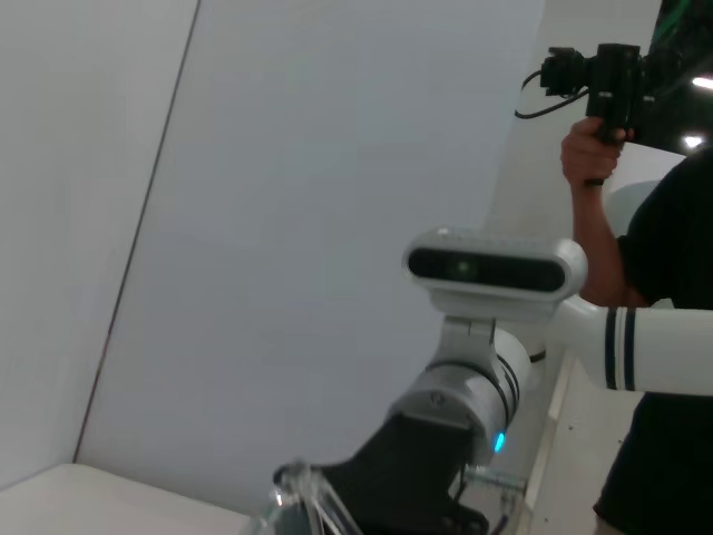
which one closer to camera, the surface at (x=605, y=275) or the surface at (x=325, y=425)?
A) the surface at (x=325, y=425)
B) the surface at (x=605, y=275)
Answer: A
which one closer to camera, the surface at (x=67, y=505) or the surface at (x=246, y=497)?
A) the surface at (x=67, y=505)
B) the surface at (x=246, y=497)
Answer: A
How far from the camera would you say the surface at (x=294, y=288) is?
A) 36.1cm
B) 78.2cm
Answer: B
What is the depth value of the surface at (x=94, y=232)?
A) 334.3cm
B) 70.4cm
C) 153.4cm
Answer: B
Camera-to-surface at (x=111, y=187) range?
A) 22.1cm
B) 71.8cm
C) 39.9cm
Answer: B
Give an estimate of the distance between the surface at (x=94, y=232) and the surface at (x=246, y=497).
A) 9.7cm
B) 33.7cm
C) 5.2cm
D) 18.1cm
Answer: B
